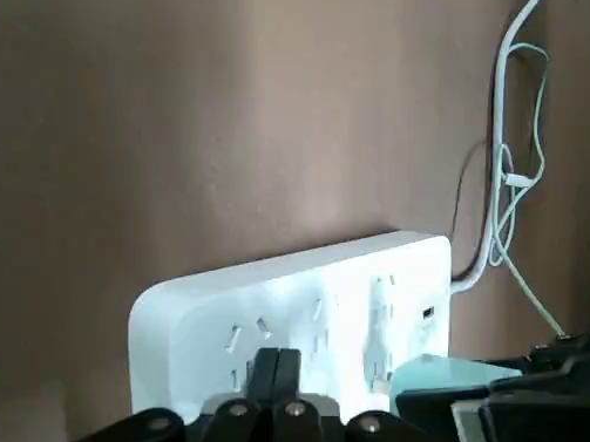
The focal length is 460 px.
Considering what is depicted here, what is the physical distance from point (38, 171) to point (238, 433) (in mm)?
90

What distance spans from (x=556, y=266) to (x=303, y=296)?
51.0 centimetres

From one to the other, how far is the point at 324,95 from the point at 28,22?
4.94 inches

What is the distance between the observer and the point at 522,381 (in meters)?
0.13

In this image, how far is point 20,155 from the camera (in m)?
0.12

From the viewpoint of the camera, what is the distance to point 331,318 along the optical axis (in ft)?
0.61

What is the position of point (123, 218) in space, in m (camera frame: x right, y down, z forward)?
(-0.055, -0.001, 0.147)

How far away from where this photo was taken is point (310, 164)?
21.2 cm

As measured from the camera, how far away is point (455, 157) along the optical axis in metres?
0.33

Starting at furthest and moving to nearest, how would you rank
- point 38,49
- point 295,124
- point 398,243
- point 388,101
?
point 388,101, point 398,243, point 295,124, point 38,49

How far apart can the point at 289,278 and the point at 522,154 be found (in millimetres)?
358

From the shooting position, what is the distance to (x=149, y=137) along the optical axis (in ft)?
0.50

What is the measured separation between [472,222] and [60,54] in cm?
31.0

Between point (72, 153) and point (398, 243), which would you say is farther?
point (398, 243)

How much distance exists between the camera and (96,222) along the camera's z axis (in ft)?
0.46

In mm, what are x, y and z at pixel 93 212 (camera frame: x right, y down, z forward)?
(-62, -3, 140)

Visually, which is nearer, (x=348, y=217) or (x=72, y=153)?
(x=72, y=153)

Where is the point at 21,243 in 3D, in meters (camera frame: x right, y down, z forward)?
(-0.075, 0.006, 0.126)

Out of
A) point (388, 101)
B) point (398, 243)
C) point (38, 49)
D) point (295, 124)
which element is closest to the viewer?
point (38, 49)

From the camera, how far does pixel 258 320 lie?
0.16 metres

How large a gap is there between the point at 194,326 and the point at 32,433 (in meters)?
0.06

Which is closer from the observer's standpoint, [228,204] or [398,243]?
[228,204]

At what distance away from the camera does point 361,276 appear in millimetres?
198
